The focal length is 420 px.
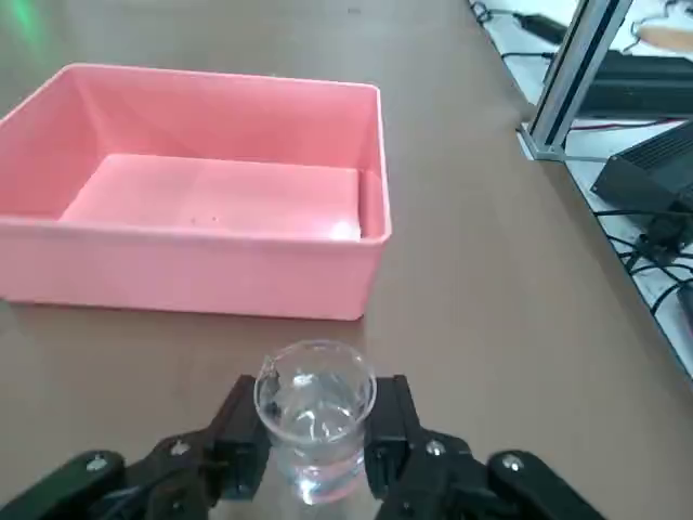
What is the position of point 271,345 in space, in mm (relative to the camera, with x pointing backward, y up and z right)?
(-335, -64, -63)

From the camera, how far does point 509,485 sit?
90mm

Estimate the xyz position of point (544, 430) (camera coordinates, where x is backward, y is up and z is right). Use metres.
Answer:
(-0.302, -0.121, 0.141)

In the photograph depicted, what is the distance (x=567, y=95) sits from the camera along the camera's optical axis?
52.8 centimetres

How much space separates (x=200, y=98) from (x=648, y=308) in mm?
496

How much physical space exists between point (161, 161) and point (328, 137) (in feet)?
0.648

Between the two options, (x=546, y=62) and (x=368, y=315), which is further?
(x=546, y=62)

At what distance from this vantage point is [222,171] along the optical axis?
1.583 feet

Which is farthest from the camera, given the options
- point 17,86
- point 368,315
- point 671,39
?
point 671,39

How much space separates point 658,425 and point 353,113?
0.392 m

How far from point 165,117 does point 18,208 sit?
0.174m

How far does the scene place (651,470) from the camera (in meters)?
0.288

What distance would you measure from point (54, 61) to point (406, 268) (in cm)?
66.0

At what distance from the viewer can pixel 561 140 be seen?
1.857ft

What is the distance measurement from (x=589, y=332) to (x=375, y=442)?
327mm

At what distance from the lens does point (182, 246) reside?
28.0cm

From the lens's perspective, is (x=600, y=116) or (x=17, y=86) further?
(x=600, y=116)

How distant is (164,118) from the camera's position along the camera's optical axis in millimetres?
462

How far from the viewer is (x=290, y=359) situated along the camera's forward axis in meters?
0.142

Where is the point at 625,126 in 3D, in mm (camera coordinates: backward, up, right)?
(-651, 217, 432)

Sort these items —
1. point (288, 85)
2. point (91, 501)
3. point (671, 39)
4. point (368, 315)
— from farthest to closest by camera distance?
point (671, 39) > point (288, 85) > point (368, 315) > point (91, 501)

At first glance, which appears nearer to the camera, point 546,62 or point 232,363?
point 232,363

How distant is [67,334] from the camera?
32.8 centimetres
